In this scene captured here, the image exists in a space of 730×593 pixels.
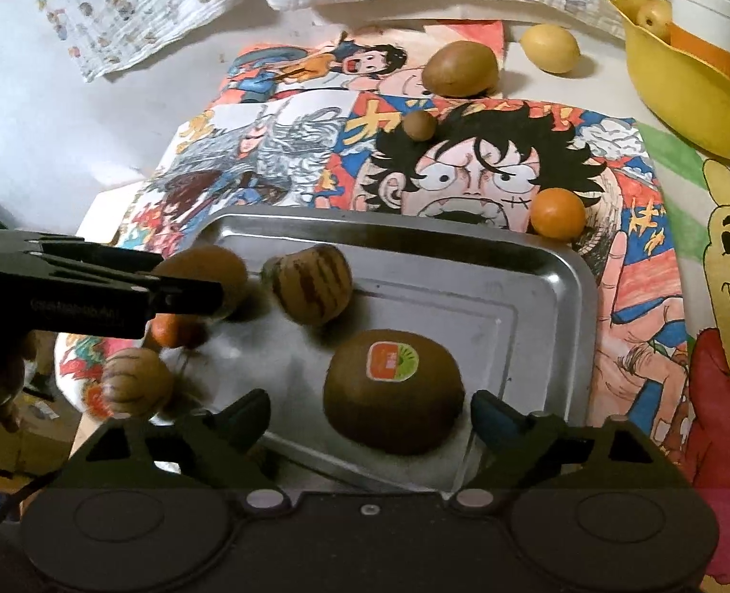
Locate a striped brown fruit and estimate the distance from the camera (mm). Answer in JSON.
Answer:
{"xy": [314, 286], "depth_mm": 189}

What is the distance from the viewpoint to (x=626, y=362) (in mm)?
145

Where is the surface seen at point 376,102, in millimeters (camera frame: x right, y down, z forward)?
(11, -186, 307)

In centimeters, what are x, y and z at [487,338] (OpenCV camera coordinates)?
(6.8, 2.3, 18.8)

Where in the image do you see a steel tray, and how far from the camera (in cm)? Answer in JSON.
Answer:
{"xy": [572, 286], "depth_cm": 17.8}

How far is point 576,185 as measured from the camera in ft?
0.707

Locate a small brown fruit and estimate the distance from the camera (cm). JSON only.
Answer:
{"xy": [419, 125], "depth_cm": 25.9}

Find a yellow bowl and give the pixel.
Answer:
[678, 95]

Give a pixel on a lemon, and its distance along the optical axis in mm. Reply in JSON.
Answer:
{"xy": [549, 48], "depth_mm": 252}

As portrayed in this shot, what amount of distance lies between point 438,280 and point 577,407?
11.0 cm

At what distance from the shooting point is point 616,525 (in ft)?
0.126

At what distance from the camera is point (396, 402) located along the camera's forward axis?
0.140m

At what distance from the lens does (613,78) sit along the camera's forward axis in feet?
0.846

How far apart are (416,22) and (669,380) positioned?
0.444 m

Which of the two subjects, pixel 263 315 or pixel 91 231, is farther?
pixel 91 231

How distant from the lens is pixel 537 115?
25.1cm

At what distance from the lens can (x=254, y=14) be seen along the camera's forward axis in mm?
372

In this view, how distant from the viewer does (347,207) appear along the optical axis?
0.861 ft

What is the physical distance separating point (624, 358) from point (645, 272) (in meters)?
0.057

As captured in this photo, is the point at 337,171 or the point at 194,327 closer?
the point at 194,327

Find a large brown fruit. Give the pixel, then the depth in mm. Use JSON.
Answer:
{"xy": [461, 69], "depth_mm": 256}

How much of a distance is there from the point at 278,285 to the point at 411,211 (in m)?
0.110

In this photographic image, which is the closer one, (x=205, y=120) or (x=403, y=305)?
(x=403, y=305)
